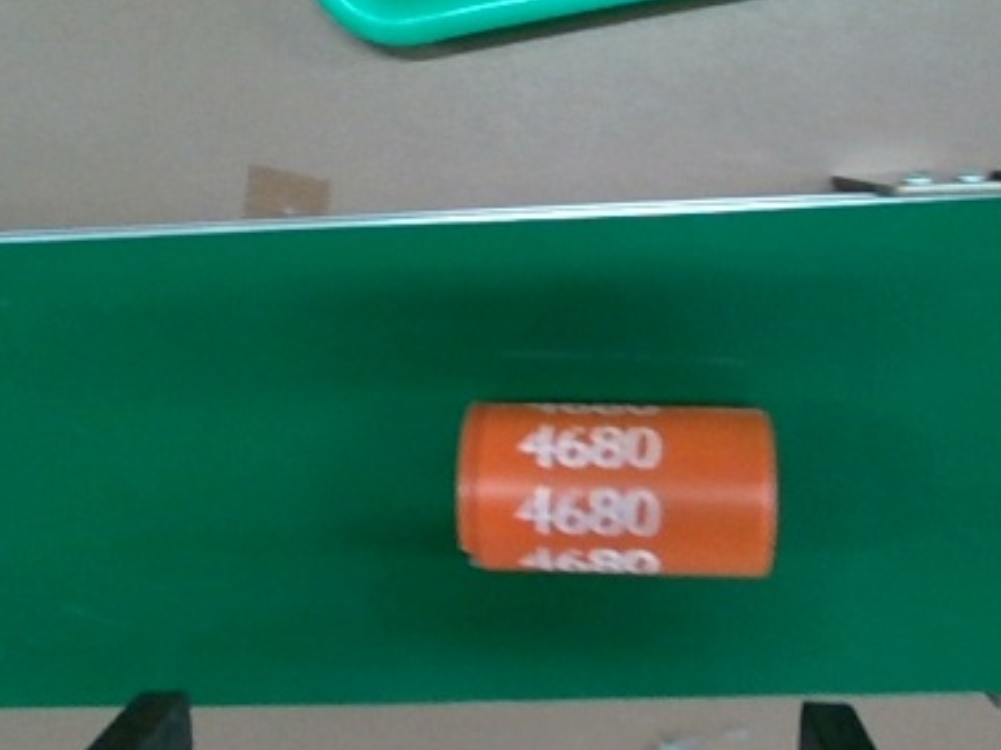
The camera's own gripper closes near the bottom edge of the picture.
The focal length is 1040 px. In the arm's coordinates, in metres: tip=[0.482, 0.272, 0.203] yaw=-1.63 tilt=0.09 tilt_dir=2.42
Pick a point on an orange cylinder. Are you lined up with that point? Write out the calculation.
Orange cylinder: at (615, 489)
Spot straight below the gripper: (550, 506)
Error right in the picture ~ 0.017 m
Error up in the picture ~ 0.004 m
Picture right, in the arm's axes = (cos(yaw), sin(yaw)) = (cos(-1.63), sin(-1.63)) = (-0.059, -0.998)
Picture up, in the arm's axes = (-sin(yaw), cos(yaw)) = (0.998, -0.059)
Move = error right * picture right + error up * picture up = 0.017 * (-0.059, -0.998) + 0.004 * (0.998, -0.059) = (0.003, -0.017) m
Goal = tip + move = (0.482, 0.272) + (0.003, -0.017) = (0.485, 0.255) m
Length of the move = sqrt(0.003**2 + (-0.017)**2) = 0.017 m
Lined up (within 0.02 m)? 0.017 < 0.02, so yes
